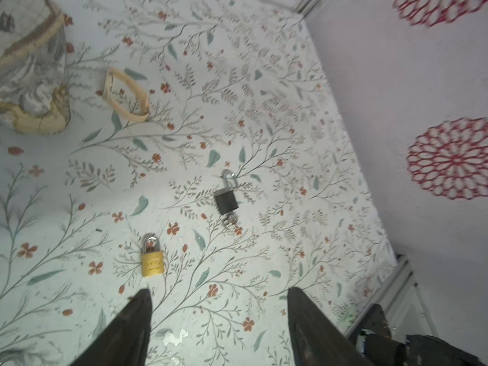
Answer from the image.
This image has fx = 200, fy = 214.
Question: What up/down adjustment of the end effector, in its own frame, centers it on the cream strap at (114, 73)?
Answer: 86 millimetres up

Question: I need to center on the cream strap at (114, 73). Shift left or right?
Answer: Left

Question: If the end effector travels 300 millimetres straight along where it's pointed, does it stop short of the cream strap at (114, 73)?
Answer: No

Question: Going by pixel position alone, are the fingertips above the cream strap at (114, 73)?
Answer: No

